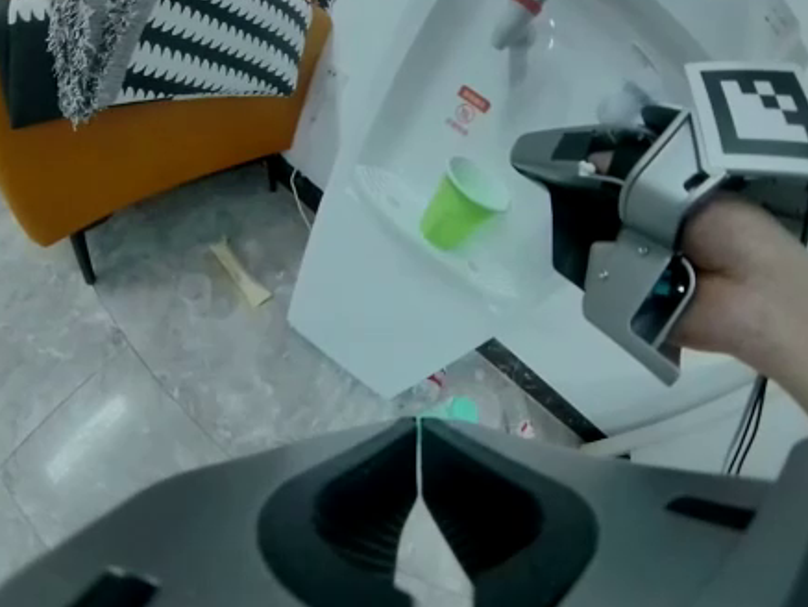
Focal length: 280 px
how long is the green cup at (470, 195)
Roughly 8.7 centimetres

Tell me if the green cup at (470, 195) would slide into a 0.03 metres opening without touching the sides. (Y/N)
N

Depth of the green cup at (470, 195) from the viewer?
Roughly 22.2 centimetres

